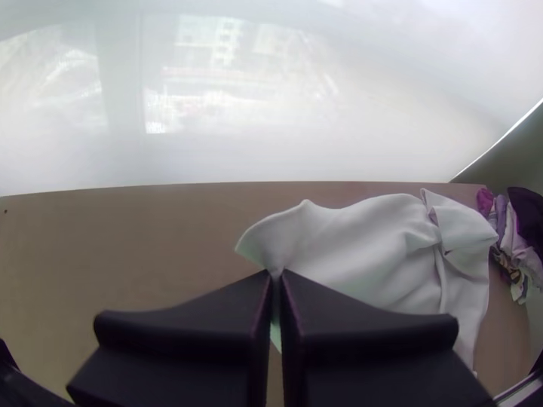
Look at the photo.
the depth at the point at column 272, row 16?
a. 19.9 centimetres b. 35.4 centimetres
b
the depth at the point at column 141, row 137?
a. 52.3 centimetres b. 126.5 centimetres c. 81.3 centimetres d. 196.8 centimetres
a
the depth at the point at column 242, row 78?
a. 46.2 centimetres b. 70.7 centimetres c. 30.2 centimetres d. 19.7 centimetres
a
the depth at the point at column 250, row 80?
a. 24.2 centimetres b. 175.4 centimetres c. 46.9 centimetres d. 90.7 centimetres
c
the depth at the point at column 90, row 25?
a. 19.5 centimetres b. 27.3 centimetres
b
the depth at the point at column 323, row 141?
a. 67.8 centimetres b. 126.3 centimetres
a
